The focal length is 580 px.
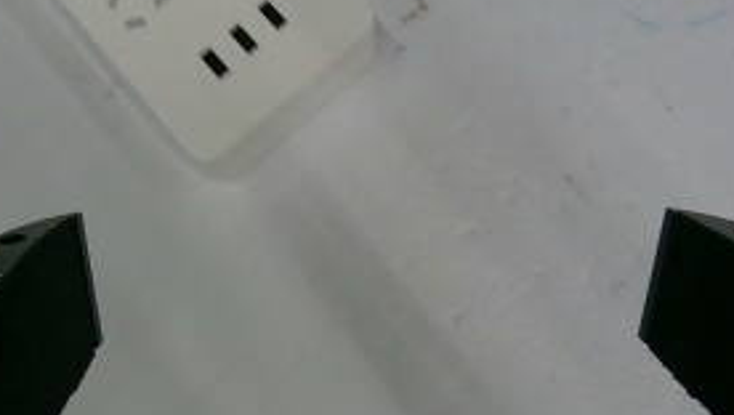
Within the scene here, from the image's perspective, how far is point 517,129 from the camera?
0.237 meters

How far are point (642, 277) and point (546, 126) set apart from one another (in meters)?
0.068

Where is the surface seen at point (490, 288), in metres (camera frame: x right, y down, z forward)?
(0.047, 0.031, 0.225)

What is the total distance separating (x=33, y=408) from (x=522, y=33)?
0.224 metres

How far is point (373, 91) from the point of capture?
0.786 ft

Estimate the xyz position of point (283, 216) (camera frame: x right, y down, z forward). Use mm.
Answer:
(-34, 4, 230)

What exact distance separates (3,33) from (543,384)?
0.269m

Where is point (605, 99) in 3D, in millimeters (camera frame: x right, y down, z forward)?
(93, -42, 239)

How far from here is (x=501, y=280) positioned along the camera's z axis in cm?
22.5

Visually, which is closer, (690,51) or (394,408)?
(394,408)

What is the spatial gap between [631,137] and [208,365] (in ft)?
0.614

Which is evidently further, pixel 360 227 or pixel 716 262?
pixel 360 227

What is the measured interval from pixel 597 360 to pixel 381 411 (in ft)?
0.268

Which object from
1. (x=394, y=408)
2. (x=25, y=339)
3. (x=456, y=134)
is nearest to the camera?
(x=25, y=339)

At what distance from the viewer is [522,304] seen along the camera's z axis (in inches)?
8.81

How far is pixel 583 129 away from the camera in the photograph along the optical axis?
237 mm

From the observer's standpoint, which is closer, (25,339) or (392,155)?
(25,339)

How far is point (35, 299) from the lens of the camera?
7.6 centimetres

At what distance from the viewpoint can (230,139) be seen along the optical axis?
206mm

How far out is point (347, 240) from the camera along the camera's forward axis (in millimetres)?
228

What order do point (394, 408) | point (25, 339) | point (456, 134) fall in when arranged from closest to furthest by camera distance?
1. point (25, 339)
2. point (394, 408)
3. point (456, 134)

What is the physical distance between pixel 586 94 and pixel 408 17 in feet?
0.255

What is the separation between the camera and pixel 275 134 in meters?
0.225
